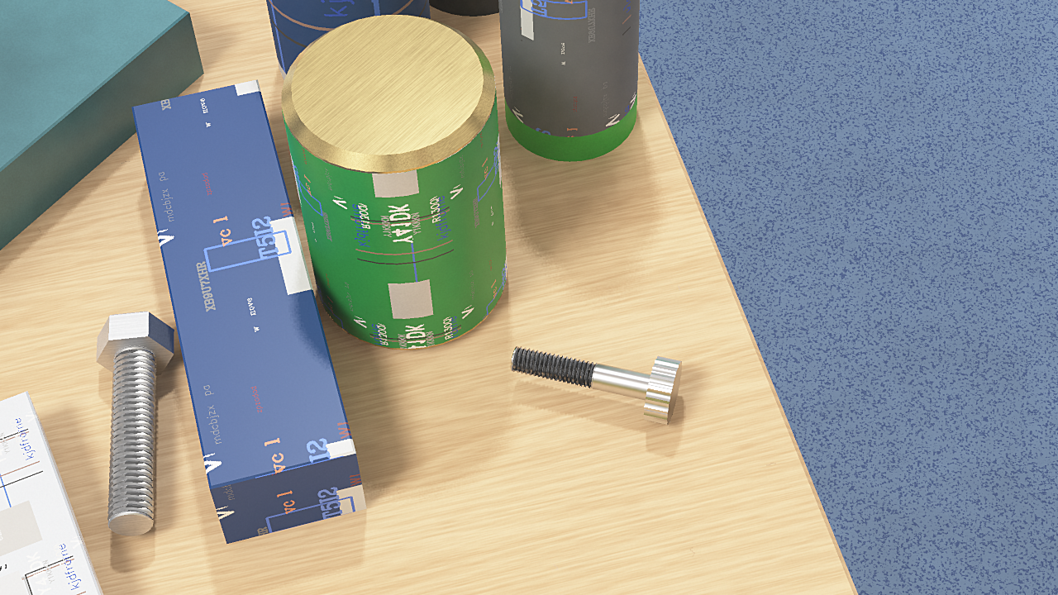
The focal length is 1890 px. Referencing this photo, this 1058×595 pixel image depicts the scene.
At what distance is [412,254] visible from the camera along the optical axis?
2.183 feet

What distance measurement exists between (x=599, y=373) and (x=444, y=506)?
7.4cm

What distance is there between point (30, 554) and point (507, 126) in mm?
267

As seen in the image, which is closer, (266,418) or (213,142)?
(266,418)

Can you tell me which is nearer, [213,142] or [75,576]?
[75,576]

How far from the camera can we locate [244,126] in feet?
2.41

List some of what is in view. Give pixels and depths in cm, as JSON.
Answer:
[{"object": "bolt", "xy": [133, 413], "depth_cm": 67.8}]

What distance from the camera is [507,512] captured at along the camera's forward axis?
26.45 inches

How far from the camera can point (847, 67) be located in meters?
1.84

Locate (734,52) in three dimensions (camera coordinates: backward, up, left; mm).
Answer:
(-1862, 241, -202)

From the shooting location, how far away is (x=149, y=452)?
67.2 centimetres

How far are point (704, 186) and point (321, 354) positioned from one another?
112.3 cm

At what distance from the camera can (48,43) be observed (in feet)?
2.52

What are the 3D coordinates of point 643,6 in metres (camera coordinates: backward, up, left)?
(-1.905, 0.293, -0.115)

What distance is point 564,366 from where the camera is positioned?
69.0 cm

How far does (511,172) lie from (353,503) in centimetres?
16.8

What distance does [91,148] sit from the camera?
0.77 metres

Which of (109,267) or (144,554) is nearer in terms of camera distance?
(144,554)
